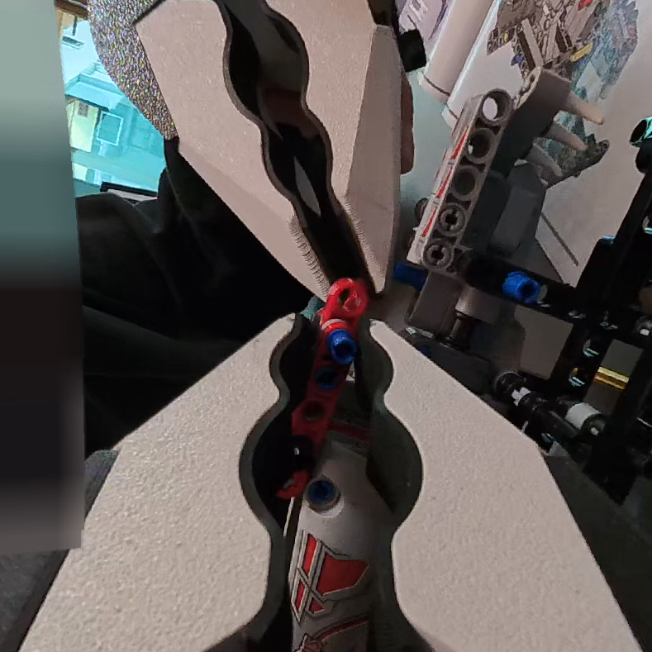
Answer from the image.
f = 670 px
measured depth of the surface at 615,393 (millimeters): 166
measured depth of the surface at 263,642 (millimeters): 68
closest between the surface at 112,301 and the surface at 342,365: surface at 342,365
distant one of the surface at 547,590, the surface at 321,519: surface at 321,519
